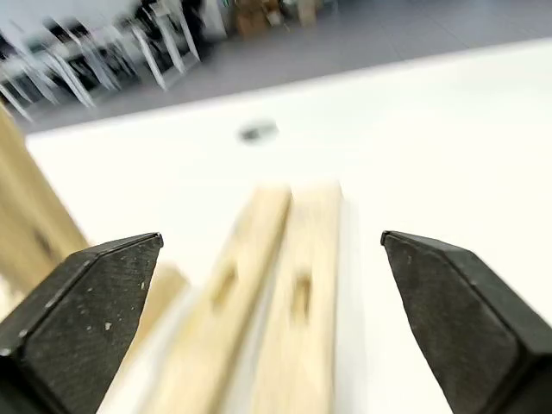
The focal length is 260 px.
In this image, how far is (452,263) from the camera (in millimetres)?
63

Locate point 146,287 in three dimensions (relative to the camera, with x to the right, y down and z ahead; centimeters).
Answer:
(-4.3, 2.2, 9.0)

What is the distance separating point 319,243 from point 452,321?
11.8 centimetres

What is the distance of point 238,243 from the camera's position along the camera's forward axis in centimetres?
20.0

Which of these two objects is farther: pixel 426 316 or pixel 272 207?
pixel 272 207

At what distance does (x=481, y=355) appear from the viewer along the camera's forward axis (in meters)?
0.053

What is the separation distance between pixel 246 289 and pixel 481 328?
13.2 centimetres

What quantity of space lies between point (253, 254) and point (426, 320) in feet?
0.427

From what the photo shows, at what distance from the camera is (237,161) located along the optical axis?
32.8 centimetres

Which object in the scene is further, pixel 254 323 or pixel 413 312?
pixel 254 323

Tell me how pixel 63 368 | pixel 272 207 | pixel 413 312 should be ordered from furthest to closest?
pixel 272 207 → pixel 413 312 → pixel 63 368

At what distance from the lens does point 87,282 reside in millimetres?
63

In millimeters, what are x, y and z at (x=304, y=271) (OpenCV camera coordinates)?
(20, 30, 165)

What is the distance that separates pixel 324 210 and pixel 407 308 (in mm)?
123

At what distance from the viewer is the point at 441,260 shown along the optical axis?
0.066m

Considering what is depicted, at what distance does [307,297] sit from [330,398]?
5.0 centimetres

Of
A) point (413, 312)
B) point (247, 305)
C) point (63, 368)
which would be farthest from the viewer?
point (247, 305)

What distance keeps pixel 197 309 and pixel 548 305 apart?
0.649 feet

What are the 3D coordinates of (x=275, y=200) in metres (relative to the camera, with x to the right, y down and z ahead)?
(0.002, -0.020, 0.229)

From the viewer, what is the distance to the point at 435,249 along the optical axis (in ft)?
0.228

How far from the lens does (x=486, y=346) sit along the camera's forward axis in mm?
52

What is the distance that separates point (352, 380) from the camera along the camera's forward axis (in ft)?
0.438

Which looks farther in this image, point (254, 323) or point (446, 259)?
point (254, 323)
